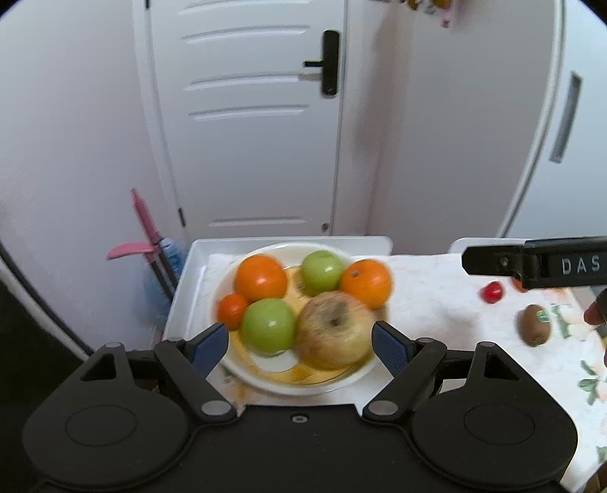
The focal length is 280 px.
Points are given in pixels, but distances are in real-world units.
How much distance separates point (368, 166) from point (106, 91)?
112.1 centimetres

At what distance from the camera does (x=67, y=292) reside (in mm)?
563

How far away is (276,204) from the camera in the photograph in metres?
1.339

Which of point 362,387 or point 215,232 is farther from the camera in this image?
point 215,232

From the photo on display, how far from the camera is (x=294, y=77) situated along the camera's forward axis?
93.4 cm

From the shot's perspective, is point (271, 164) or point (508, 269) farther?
point (271, 164)

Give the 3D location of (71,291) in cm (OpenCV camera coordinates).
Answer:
(-62.2, 8.1, 57.9)

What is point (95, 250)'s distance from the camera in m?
0.707

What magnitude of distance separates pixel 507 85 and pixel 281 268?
554 millimetres

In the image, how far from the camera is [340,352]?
9.29 inches

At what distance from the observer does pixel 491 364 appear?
0.259 feet

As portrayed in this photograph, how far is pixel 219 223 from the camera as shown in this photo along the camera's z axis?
1.393 meters

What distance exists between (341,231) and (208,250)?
1.165m

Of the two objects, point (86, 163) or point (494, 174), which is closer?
point (494, 174)

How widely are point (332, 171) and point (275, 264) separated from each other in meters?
1.019

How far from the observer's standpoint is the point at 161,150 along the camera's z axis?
42.42 inches

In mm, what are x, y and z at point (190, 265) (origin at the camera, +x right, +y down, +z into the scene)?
(-138, 5, 340)

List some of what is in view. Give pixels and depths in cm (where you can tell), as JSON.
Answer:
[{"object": "big yellowish apple", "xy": [335, 336], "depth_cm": 23.9}, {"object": "white bowl", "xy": [228, 364]}, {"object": "kiwi", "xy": [534, 325], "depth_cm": 27.1}]
